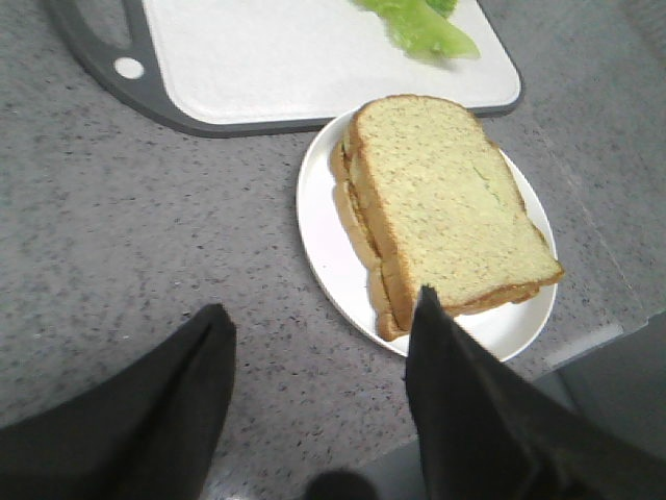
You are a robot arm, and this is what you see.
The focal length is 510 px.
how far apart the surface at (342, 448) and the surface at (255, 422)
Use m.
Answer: 0.046 m
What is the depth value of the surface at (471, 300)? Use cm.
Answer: 27.6 cm
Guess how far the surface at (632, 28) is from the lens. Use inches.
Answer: 23.1 in
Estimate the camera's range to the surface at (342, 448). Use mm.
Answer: 257 mm
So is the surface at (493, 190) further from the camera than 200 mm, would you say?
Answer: Yes
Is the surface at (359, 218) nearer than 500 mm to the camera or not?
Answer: Yes
